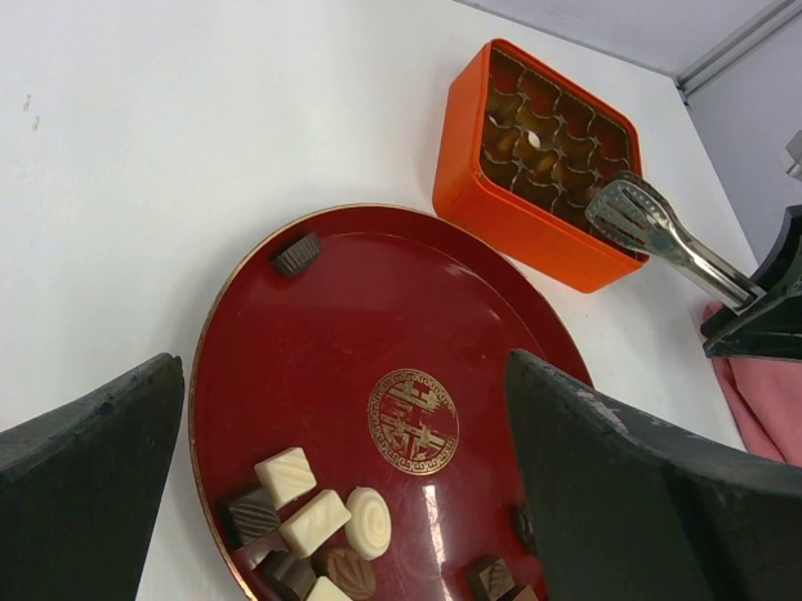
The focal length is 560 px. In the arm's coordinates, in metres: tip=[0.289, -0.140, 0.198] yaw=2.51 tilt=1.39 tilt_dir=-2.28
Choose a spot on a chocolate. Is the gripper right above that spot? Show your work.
Chocolate: pixel (338, 562)
Where the gripper would land: (201, 474)
Gap right in the image ≈ 0.075 m
Gap up in the image ≈ -0.041 m
Image right, in the arm's axes = (cos(yaw), sin(yaw)) = (cos(2.51), sin(2.51)) = (-0.807, 0.590)
Image up, in the arm's axes = (-sin(yaw), cos(yaw)) = (-0.590, -0.807)
Move = gap right × image right + gap up × image up = 0.075 × (-0.807, 0.590) + (-0.041) × (-0.590, -0.807) = (-0.036, 0.077) m
Goal = tip + move = (0.289, -0.140) + (-0.036, 0.077) = (0.253, -0.063) m
Distance to move = √((-0.036)² + 0.077²) = 0.085 m
Lined up (within 0.02 m)? 0.085 ≥ 0.02, so no
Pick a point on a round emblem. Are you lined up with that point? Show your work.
Round emblem: pixel (410, 408)
Where the gripper would land: (201, 474)
Gap right in the image ≈ 0.133 m
Gap up in the image ≈ 0.052 m
Image right, in the arm's axes = (cos(yaw), sin(yaw)) = (cos(2.51), sin(2.51)) = (-0.807, 0.590)
Image up, in the arm's axes = (-sin(yaw), cos(yaw)) = (-0.590, -0.807)
Move = gap right × image right + gap up × image up = 0.133 × (-0.807, 0.590) + 0.052 × (-0.590, -0.807) = (-0.138, 0.037) m
Goal = tip + move = (0.289, -0.140) + (-0.138, 0.037) = (0.151, -0.103) m
Distance to move = √((-0.138)² + 0.037²) = 0.143 m
Lined up (within 0.02 m)? 0.143 ≥ 0.02, so no
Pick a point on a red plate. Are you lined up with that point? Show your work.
Red plate: pixel (353, 352)
Where the gripper would land: (201, 474)
Gap right in the image ≈ 0.090 m
Gap up in the image ≈ 0.085 m
Image right, in the arm's axes = (cos(yaw), sin(yaw)) = (cos(2.51), sin(2.51)) = (-0.807, 0.590)
Image up, in the arm's axes = (-sin(yaw), cos(yaw)) = (-0.590, -0.807)
Move = gap right × image right + gap up × image up = 0.090 × (-0.807, 0.590) + 0.085 × (-0.590, -0.807) = (-0.123, -0.015) m
Goal = tip + move = (0.289, -0.140) + (-0.123, -0.015) = (0.166, -0.155) m
Distance to move = √((-0.123)² + (-0.015)²) = 0.124 m
Lined up (within 0.02 m)? 0.124 ≥ 0.02, so no
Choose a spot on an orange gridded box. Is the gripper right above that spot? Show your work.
Orange gridded box: pixel (539, 142)
Where the gripper would land: (201, 474)
Gap right in the image ≈ 0.266 m
Gap up in the image ≈ 0.310 m
Image right, in the arm's axes = (cos(yaw), sin(yaw)) = (cos(2.51), sin(2.51)) = (-0.807, 0.590)
Image up, in the arm's axes = (-sin(yaw), cos(yaw)) = (-0.590, -0.807)
Move = gap right × image right + gap up × image up = 0.266 × (-0.807, 0.590) + 0.310 × (-0.590, -0.807) = (-0.398, -0.093) m
Goal = tip + move = (0.289, -0.140) + (-0.398, -0.093) = (-0.109, -0.233) m
Distance to move = √((-0.398)² + (-0.093)²) = 0.409 m
Lined up (within 0.02 m)? 0.409 ≥ 0.02, so no
